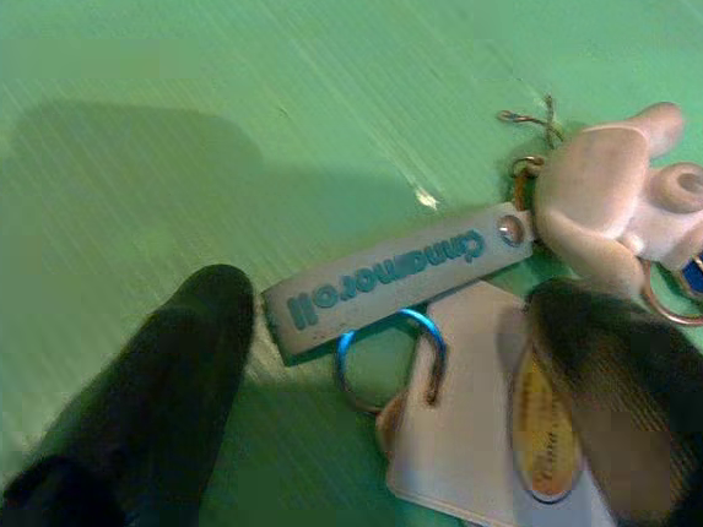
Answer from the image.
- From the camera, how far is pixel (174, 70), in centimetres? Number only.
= 12.3
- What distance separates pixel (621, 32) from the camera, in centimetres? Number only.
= 15.8
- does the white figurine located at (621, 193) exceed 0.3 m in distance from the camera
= no
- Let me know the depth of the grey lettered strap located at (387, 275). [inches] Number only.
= 4.1
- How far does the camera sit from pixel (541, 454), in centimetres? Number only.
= 9.8
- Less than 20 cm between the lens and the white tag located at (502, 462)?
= yes
